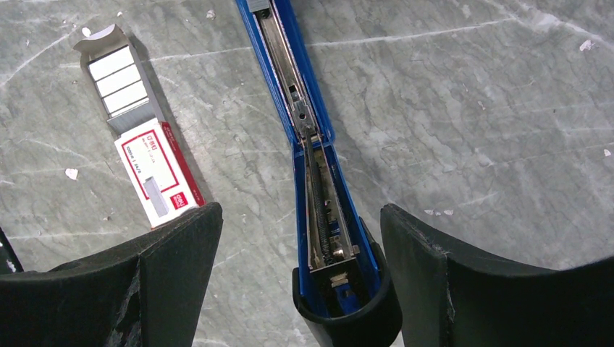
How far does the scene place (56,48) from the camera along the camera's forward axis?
23.4 centimetres

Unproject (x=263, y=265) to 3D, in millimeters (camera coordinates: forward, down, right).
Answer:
(237, 71, -37)

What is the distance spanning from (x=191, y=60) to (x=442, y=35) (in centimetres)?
18.2

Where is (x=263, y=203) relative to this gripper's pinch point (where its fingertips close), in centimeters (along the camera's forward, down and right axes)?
(8.5, 0.5, -3.1)

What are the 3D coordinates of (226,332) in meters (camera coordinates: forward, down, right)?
(0.241, 0.124, -0.066)

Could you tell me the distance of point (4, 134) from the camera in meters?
0.24

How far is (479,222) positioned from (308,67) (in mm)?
166

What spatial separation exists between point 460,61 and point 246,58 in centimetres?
15.3

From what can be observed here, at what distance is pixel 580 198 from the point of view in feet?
0.73

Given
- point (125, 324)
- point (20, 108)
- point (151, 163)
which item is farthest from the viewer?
point (20, 108)

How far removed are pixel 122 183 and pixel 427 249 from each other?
0.762ft

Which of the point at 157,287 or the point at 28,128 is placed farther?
the point at 28,128

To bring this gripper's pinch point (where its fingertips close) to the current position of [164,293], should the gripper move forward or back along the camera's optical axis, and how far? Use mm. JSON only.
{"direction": "back", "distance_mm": 56}

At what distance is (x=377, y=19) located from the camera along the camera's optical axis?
22.2 cm

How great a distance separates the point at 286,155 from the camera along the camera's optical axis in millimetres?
231

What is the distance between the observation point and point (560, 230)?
22.5 cm

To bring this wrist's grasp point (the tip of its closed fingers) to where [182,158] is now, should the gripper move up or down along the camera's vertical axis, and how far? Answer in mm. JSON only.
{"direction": "up", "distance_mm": 28}

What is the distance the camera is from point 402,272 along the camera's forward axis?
11.4 cm

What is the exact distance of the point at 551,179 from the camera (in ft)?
0.73

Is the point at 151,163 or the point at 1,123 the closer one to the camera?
the point at 151,163

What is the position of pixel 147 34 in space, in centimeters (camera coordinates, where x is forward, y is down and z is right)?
(23.0, -10.2, -12.2)

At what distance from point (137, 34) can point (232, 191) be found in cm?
13.6

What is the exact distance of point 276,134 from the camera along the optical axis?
230mm

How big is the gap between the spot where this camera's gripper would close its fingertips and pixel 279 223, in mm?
90

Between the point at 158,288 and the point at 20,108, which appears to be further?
the point at 20,108

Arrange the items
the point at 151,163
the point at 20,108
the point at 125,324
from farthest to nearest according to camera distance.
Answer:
the point at 20,108 → the point at 151,163 → the point at 125,324
